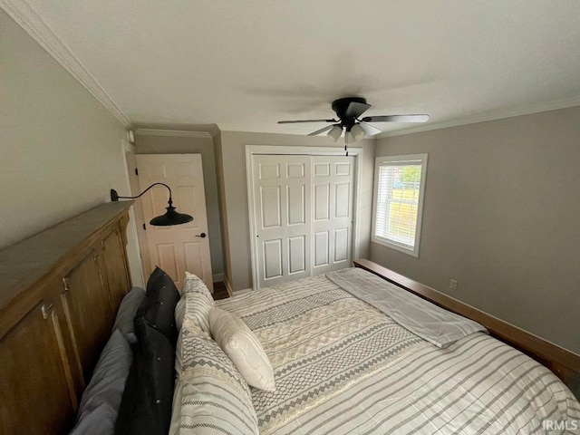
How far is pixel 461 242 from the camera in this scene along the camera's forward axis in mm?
2758

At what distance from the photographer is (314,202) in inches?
139

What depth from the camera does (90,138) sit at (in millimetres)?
1417

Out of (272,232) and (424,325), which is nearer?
(424,325)

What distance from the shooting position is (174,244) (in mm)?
3225

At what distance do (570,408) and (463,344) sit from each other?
45 centimetres

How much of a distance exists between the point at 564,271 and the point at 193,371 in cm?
305

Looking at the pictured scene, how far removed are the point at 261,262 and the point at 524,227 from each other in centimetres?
298

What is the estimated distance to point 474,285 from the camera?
267cm

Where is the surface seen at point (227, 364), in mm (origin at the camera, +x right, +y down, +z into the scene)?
(-281, 667, 1031)

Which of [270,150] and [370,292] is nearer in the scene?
[370,292]

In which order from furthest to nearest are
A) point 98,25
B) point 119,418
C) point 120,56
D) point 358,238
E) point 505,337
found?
point 358,238 > point 505,337 > point 120,56 > point 98,25 > point 119,418

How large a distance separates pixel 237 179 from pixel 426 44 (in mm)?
2338

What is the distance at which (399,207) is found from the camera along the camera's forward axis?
11.6 feet

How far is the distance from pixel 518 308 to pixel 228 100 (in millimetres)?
3459

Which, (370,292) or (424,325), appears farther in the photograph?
(370,292)

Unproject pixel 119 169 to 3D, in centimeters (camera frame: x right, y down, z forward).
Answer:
(-156, -44, 208)

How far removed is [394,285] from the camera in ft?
7.21

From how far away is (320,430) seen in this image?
98 centimetres

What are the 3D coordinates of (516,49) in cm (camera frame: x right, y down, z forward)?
(114, -85, 115)

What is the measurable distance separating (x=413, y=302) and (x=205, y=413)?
1715mm

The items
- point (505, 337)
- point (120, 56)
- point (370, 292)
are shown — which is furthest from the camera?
point (370, 292)

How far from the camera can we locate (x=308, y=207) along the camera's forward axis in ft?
11.5
